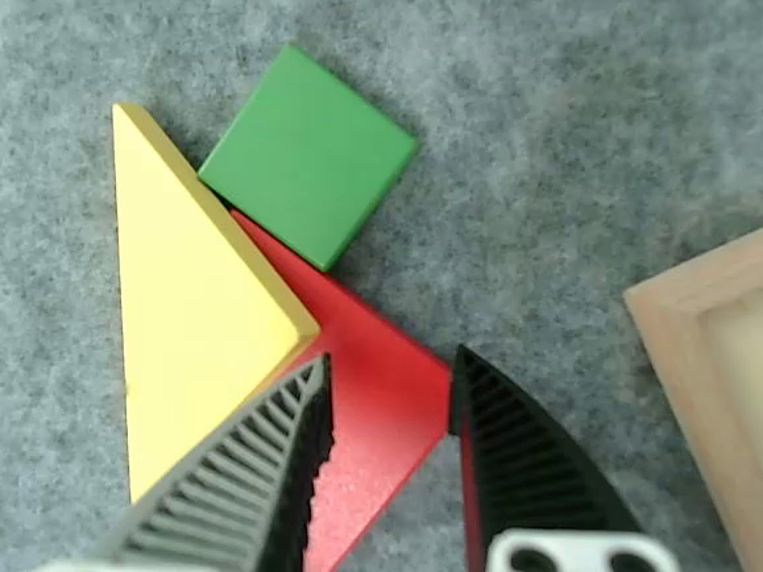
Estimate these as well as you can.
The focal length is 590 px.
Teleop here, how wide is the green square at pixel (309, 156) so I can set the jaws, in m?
Approximately 0.036 meters

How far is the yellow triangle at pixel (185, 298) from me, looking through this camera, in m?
Approximately 0.129 meters

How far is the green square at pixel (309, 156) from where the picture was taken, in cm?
Approximately 12.8 centimeters

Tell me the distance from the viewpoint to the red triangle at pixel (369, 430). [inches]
Approximately 5.2 inches

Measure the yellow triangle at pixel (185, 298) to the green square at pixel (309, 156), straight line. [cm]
Approximately 4.1 centimeters

